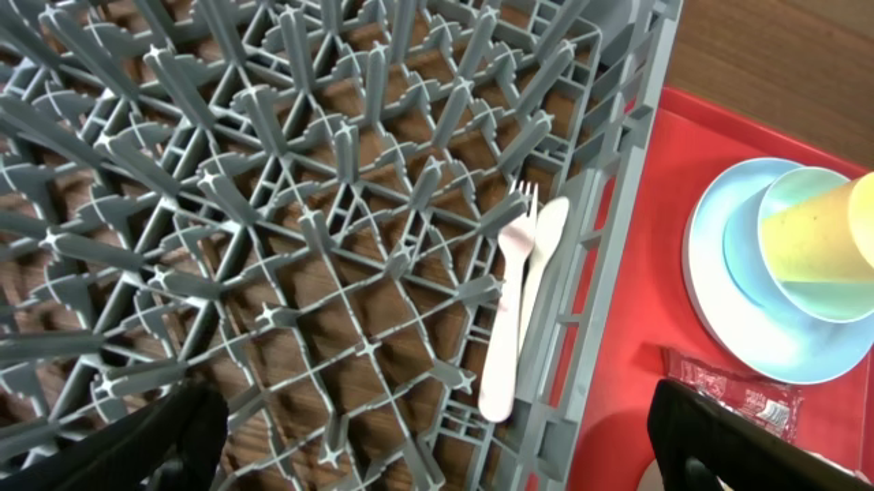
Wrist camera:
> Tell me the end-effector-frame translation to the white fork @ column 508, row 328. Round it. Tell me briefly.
Move 5 cm right, 10 cm down and 16 cm forward.
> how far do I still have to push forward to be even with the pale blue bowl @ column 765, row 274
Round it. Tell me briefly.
About 21 cm, forward only.
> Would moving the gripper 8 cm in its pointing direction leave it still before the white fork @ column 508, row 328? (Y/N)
Y
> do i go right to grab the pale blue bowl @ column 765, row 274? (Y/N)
Y
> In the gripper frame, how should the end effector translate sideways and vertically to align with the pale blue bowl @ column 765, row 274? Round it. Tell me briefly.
Move the gripper 24 cm right and 9 cm down.
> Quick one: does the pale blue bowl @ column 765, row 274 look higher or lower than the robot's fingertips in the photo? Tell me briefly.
In the photo, the pale blue bowl @ column 765, row 274 appears higher than the robot's fingertips.
